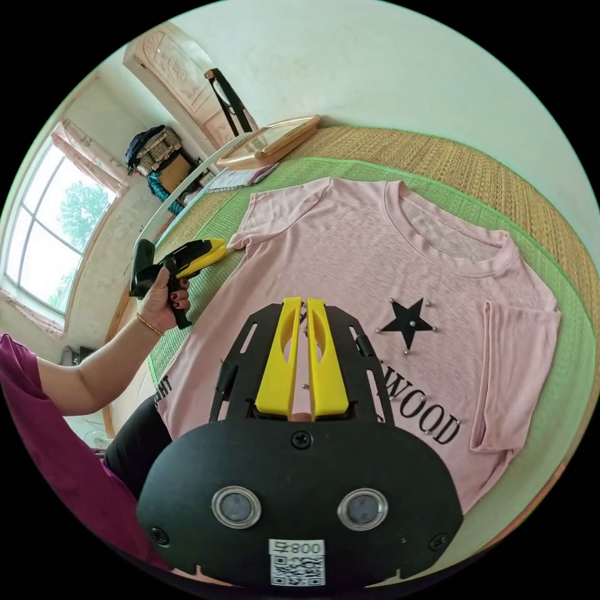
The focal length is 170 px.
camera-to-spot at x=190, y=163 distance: 1.546 m
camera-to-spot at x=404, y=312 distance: 0.216 m
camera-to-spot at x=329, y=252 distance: 0.292 m
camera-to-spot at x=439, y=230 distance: 0.229 m
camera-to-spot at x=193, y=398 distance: 0.285 m
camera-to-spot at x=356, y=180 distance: 0.335 m
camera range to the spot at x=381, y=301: 0.234 m
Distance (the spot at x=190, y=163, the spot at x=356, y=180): 2.514 m
